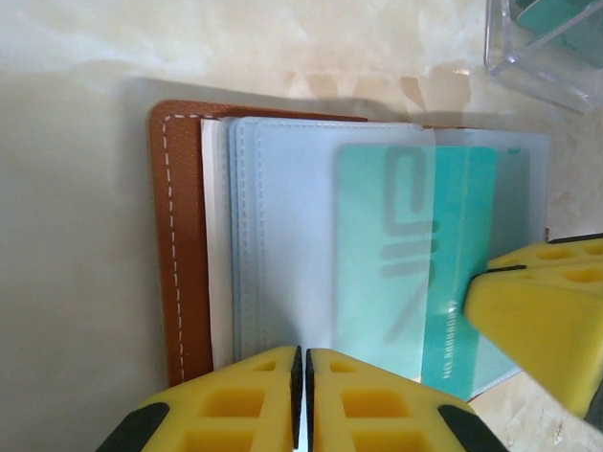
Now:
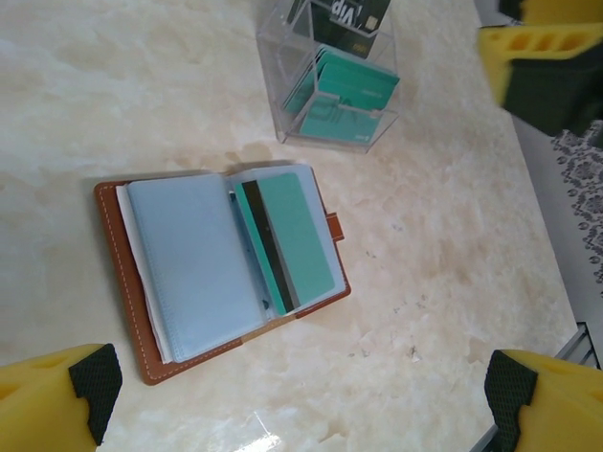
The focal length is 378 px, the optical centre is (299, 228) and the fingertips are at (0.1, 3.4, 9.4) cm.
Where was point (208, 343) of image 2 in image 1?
out of view
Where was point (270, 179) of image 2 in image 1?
[489, 153]
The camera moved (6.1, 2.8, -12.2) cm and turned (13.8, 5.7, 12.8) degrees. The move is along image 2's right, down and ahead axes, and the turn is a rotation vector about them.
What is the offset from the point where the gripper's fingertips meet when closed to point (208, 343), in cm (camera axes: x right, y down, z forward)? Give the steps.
In image 1: out of view, so can't triangulate
Depth by eye ≈ 19.9 cm
Right of the camera = (x - centre x) × depth / focal length = (208 - 299) × 19.9 / 378 = -4.8 cm
Down from the camera = (y - centre y) × depth / focal length = (343 - 228) × 19.9 / 378 = 6.1 cm
Offset = (right, down, depth) - fingertips = (-4.8, 6.1, 19.9) - (0.1, 3.4, 9.4) = (-4.9, 2.7, 10.5) cm
Between the fingers? no
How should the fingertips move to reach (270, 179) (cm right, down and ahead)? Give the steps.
In image 1: (489, 153)
Lens distortion: small
Without the rotation = (489, 153) rotated by (-13.8, -5.7, -12.8) degrees = (430, 212)
Disparity in x = 430 - 270 = 160 px
Pixels from centre = 430 - 299 = 131 px
Depth = (focal length × move right - pixels from centre × move ahead) / disparity = (378 × 6.1 - 131 × (-12.2)) / 160 = (2305.8 - (-1598.2)) / 160 = 3904 / 160 = 24.4 cm
Right of the camera = (x - centre x) × depth / focal length = (270 - 299) × 24.4 / 378 = -1.9 cm
Down from the camera = (y - centre y) × depth / focal length = (179 - 228) × 24.4 / 378 = -3.2 cm
Offset = (right, down, depth) - fingertips = (-1.9, -3.2, 24.4) - (0.1, 3.4, 9.4) = (-2.0, -6.6, 15.0) cm
Between the fingers? no
